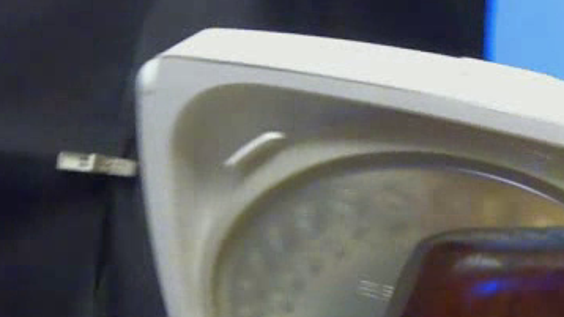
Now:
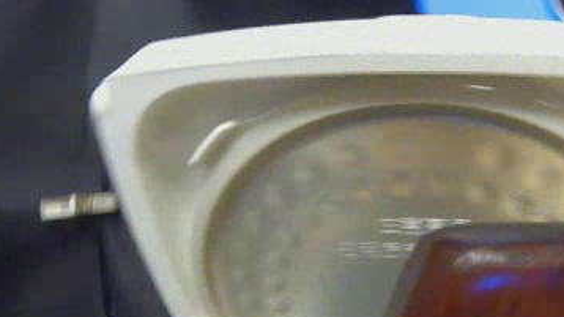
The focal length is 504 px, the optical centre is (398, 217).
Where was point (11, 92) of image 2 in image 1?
[59, 42]
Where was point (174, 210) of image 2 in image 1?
[196, 205]
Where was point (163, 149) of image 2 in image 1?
[201, 142]
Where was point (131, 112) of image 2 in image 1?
[177, 96]
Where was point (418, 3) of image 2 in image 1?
[487, 48]
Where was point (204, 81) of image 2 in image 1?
[259, 83]
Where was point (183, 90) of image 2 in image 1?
[236, 87]
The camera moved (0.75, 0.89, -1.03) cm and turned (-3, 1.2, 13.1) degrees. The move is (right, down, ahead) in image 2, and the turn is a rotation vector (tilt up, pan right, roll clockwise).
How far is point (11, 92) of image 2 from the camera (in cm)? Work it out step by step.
Same point in image 1: (59, 42)
Lens distortion: too large to triangulate
Depth by eye ~ 41.6 cm
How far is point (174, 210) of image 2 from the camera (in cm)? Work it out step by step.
Same point in image 1: (196, 205)
Lens distortion: too large to triangulate
Depth by eye ~ 17.9 cm
